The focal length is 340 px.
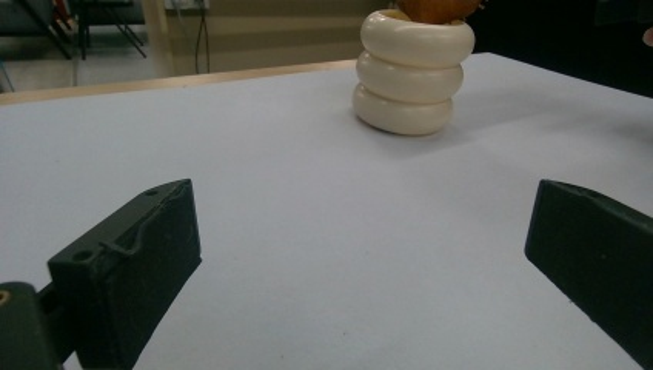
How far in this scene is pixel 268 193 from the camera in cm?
23.8

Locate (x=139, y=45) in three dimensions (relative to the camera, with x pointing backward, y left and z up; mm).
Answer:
(-2856, 1613, 1203)

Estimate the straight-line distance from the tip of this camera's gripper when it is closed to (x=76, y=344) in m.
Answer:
0.080

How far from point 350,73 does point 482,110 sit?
0.191 metres

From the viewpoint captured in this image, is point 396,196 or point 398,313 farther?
point 396,196

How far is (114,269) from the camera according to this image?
0.193 ft

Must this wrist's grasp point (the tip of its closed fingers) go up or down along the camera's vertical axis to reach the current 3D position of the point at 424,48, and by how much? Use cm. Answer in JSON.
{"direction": "up", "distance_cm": 11.6}

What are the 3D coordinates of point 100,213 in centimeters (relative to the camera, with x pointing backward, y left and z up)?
(-20.6, 14.0, -1.7)

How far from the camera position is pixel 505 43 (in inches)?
31.60

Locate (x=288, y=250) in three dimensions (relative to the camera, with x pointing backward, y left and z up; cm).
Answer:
(-19.5, 2.2, -3.8)

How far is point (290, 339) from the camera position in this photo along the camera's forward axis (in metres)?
0.150

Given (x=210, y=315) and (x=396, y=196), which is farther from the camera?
(x=396, y=196)

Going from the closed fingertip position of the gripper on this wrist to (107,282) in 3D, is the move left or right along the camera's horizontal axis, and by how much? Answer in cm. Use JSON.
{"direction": "left", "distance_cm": 4.7}

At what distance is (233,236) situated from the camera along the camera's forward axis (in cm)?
20.0

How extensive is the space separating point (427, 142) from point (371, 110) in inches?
2.44

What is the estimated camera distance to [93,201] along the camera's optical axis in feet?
0.706

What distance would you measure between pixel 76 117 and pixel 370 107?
0.899 feet

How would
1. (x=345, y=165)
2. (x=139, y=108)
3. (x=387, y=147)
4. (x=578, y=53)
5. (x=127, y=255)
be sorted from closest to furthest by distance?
(x=127, y=255), (x=345, y=165), (x=387, y=147), (x=139, y=108), (x=578, y=53)

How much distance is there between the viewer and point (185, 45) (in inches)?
55.67

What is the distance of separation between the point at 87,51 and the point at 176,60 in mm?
2060

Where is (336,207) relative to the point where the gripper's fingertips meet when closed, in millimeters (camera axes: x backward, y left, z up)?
(-120, 3, -13)

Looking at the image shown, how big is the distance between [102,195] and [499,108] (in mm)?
426

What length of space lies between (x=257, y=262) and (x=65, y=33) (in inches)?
147.96

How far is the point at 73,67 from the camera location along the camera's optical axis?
8.135 feet

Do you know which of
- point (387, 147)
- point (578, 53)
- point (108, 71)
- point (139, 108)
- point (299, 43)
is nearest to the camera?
point (387, 147)

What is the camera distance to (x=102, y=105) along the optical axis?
1.092ft
